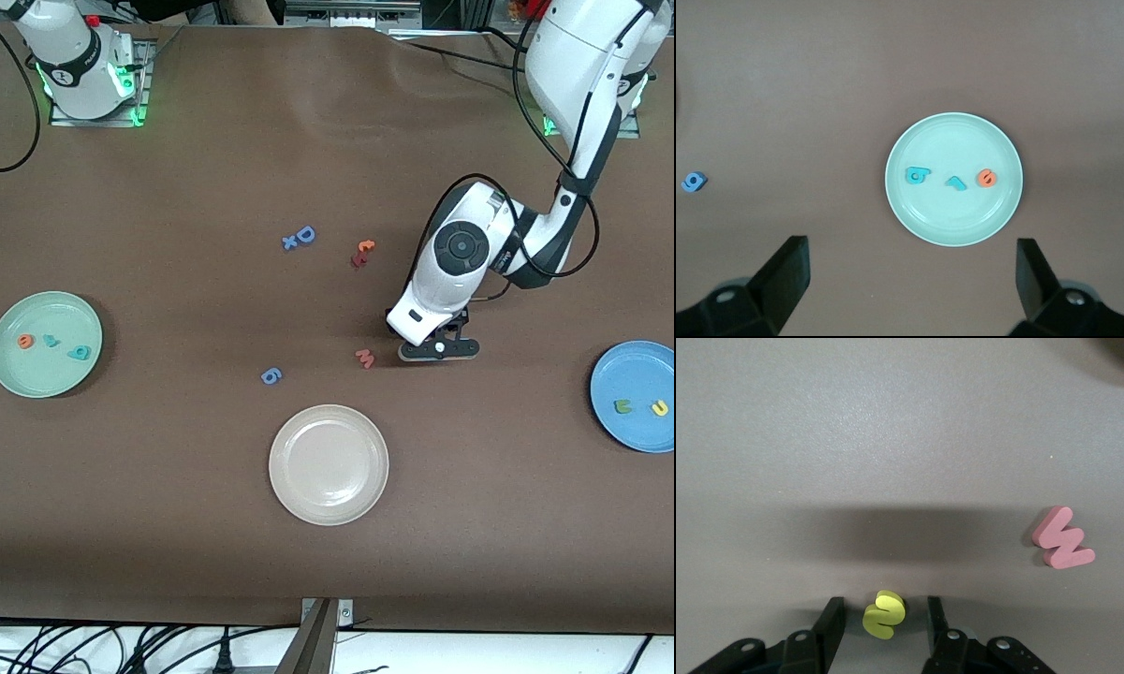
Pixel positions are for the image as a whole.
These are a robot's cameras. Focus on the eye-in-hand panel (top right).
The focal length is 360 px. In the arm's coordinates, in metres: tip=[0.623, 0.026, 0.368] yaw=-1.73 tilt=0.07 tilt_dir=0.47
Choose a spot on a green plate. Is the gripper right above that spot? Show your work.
Green plate: pixel (954, 126)
Spot straight below the gripper: (939, 141)
Error right in the image ≈ 0.022 m
Error up in the image ≈ 0.023 m
Image right, in the arm's axes = (cos(yaw), sin(yaw)) = (cos(-1.73), sin(-1.73)) = (-0.159, -0.987)
Image up, in the arm's axes = (-sin(yaw), cos(yaw)) = (0.987, -0.159)
Move = error right × image right + error up × image up = 0.022 × (-0.159, -0.987) + 0.023 × (0.987, -0.159) = (0.019, -0.025) m
Goal = tip + move = (0.623, 0.026) + (0.019, -0.025) = (0.642, 0.001) m
Distance to move = √(0.019² + (-0.025)²) = 0.031 m
Lined up (within 0.02 m)? 0.031 ≥ 0.02, so no
